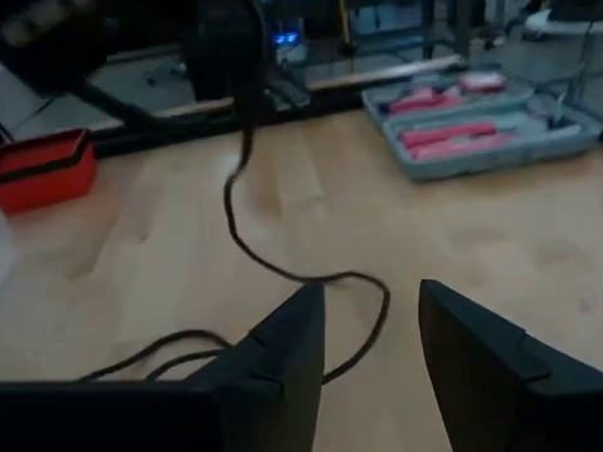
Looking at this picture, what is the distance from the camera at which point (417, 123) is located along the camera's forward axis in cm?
47.4

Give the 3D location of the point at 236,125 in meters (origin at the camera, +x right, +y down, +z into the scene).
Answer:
(-0.090, -0.142, 0.593)

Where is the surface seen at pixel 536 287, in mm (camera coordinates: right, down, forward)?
(157, 41, 264)

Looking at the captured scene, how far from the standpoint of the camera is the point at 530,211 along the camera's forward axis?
0.33 metres

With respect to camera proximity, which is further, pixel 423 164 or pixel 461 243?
pixel 423 164

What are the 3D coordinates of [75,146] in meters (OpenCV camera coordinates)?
(-0.260, -0.092, 0.496)

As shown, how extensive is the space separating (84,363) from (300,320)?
25.9 centimetres

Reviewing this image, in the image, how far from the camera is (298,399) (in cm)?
7.0

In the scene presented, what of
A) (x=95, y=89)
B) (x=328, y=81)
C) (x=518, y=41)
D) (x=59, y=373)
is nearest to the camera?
(x=59, y=373)

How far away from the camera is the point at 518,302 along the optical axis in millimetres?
257

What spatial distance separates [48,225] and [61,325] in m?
0.18

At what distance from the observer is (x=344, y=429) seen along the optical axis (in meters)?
0.21

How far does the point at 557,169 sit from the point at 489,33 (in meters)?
3.89

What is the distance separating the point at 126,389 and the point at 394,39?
9.831 feet

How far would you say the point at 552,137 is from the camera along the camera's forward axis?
38.5 cm

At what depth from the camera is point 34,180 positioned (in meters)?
0.48

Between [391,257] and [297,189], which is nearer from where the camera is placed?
[391,257]

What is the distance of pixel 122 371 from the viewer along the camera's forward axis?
27.1 centimetres

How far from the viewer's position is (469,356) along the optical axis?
0.07m

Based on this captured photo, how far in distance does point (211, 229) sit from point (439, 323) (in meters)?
0.33

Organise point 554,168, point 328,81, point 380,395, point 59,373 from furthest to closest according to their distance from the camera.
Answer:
point 328,81 > point 554,168 > point 59,373 > point 380,395

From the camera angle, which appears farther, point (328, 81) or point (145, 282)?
point (328, 81)

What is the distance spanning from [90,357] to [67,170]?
0.28 m
